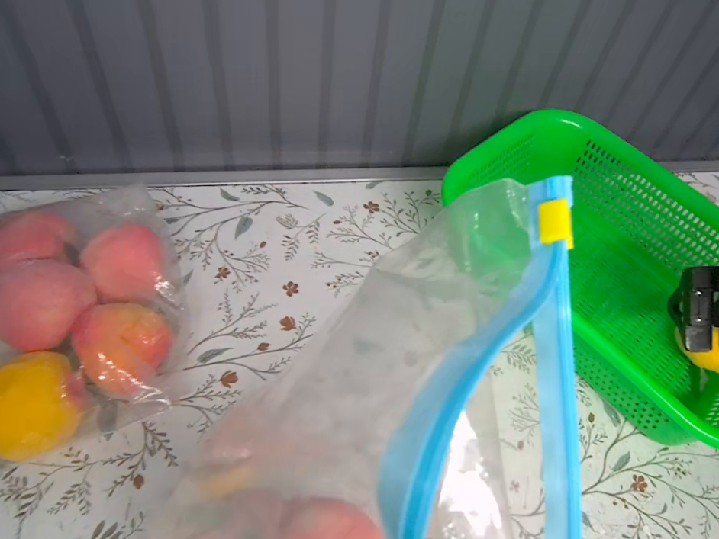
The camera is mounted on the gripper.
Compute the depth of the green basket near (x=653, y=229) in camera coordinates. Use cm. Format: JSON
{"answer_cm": 62.5}
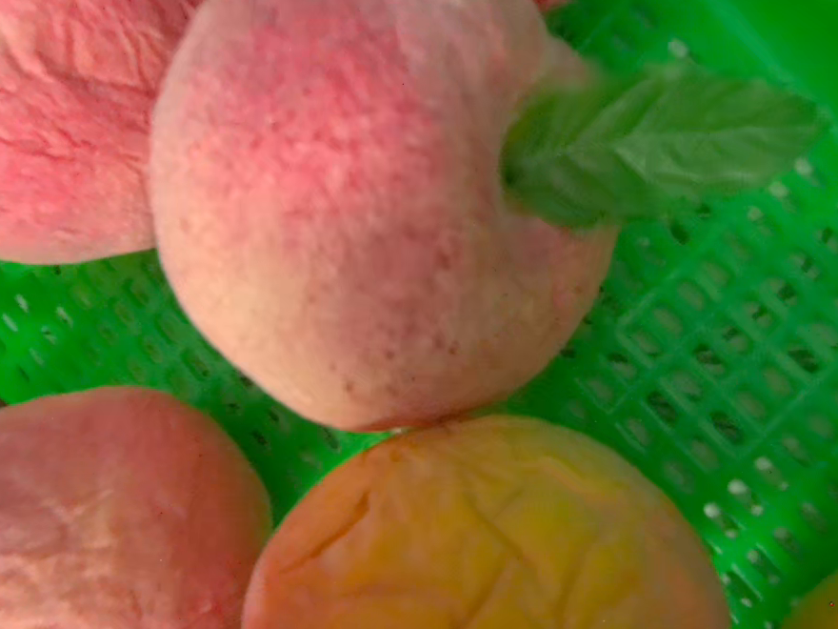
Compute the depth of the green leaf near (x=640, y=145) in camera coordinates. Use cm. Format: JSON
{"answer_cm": 6.7}
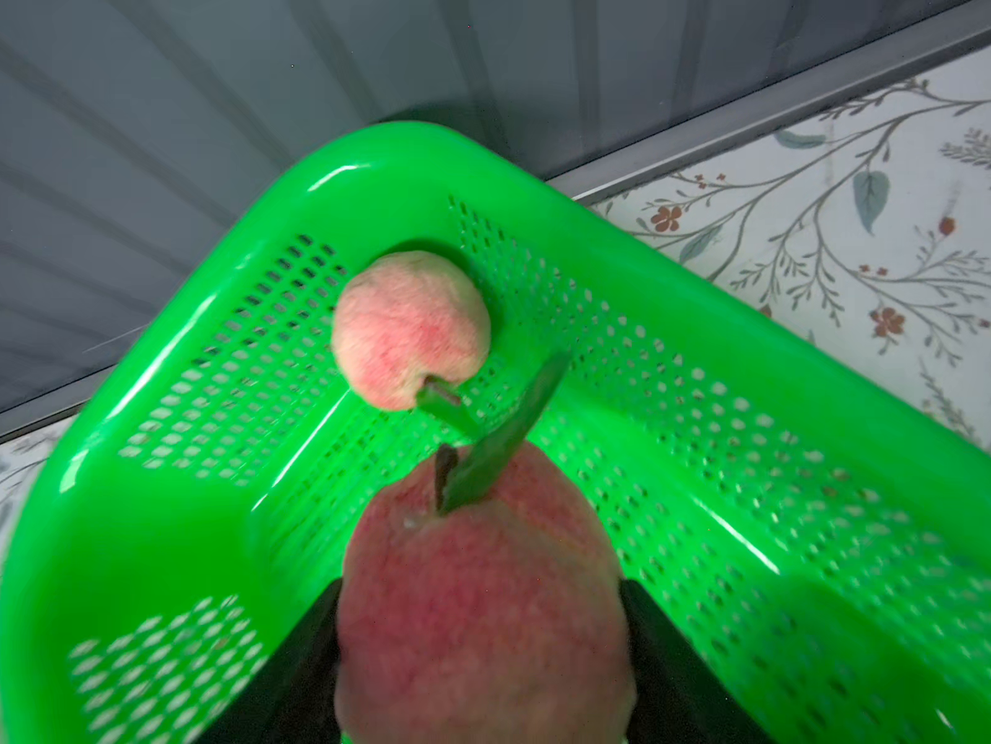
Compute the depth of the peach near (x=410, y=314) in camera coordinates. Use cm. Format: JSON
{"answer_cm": 16.8}
